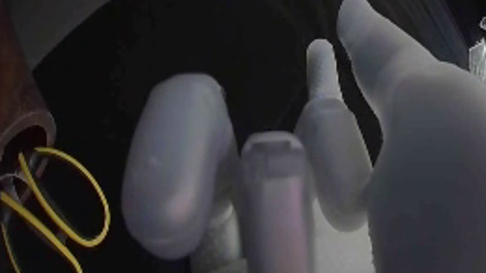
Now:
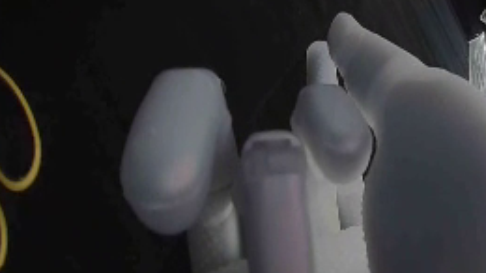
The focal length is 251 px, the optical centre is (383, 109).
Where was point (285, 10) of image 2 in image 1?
[288, 38]
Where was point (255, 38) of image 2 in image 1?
[261, 68]
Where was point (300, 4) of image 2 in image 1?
[302, 31]
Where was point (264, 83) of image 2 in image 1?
[272, 110]
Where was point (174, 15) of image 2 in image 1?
[186, 53]
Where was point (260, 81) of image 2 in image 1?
[268, 109]
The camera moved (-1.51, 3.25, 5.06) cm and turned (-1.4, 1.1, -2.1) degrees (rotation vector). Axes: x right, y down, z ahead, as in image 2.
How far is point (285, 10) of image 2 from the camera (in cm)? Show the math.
Same point in image 1: (288, 38)
Lens distortion: too large to triangulate
Depth ≈ 77.7 cm
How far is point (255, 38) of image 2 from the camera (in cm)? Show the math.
Same point in image 1: (261, 68)
Lens distortion: too large to triangulate
Depth ≈ 65.7 cm
